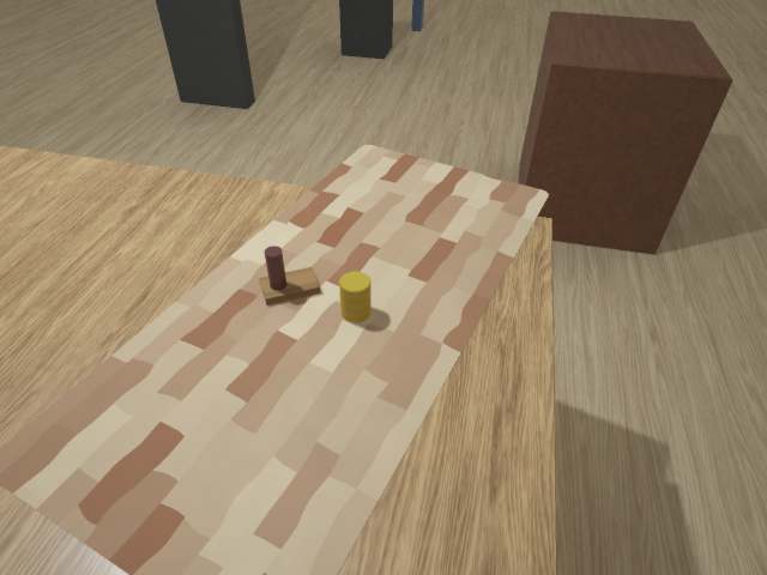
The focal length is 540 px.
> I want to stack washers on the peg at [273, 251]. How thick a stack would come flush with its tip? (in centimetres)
5 centimetres
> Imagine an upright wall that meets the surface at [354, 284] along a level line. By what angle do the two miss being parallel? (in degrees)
89 degrees
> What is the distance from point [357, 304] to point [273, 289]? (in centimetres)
11 centimetres
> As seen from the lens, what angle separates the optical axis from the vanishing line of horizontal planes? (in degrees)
42 degrees
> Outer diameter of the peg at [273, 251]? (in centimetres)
2 centimetres
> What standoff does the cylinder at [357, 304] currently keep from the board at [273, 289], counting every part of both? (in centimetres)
4 centimetres
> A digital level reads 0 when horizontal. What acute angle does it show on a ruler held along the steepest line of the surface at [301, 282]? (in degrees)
0 degrees
